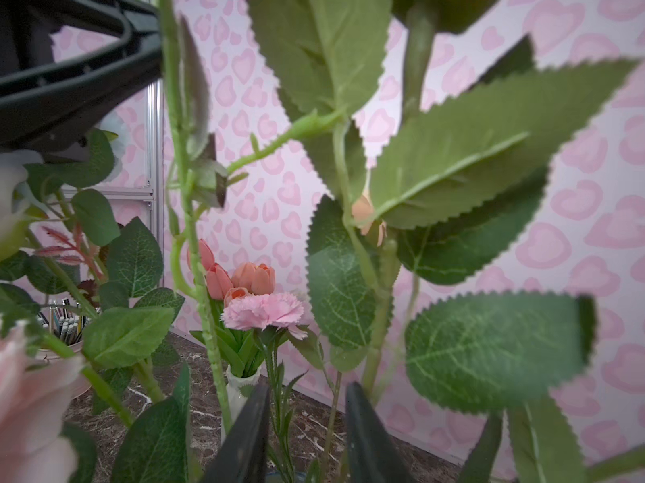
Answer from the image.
**Question:** Which is the closer of the two, point (168, 449) or point (154, 176)?
**Answer:** point (168, 449)

**Question:** Find the depth of point (5, 214). (in centimetres)
**Answer:** 11 centimetres

**Question:** Work out how far point (144, 261) is from the camera's viewpoint. (in centimetres)
**Answer:** 18 centimetres

